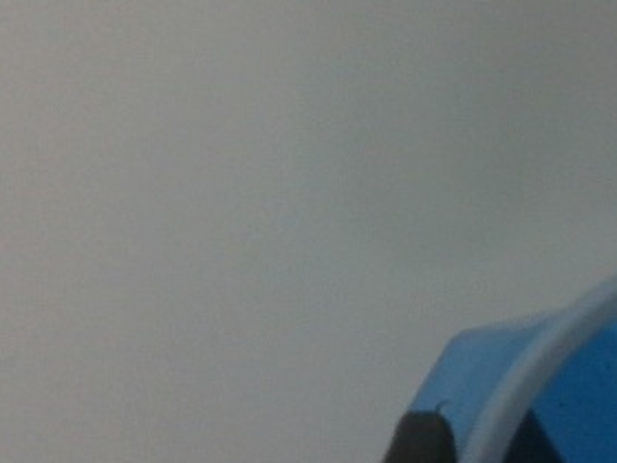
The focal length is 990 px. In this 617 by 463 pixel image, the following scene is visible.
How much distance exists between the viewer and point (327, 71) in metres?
0.264

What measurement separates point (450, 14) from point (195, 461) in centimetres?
13.3

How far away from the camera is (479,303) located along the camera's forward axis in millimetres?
254

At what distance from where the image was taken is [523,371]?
0.224 metres

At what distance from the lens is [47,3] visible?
0.268 m

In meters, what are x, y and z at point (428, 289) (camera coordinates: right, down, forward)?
(0.031, 0.015, 0.255)

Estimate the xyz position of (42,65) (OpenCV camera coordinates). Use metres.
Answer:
(-0.066, -0.042, 0.265)

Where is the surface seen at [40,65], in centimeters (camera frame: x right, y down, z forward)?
(-6.7, -4.2, 26.5)

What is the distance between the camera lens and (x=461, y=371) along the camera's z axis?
24.9 centimetres

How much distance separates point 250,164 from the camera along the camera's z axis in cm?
26.1

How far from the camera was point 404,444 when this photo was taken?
0.348 ft

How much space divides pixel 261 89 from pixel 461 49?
5.4 cm

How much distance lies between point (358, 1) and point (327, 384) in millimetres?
101

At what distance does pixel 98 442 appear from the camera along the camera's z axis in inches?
9.88

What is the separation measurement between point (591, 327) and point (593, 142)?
5.1 cm

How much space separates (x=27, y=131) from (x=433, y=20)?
107 millimetres

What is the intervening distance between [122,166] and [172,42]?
3.5 centimetres

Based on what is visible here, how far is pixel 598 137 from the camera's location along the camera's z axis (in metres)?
0.260
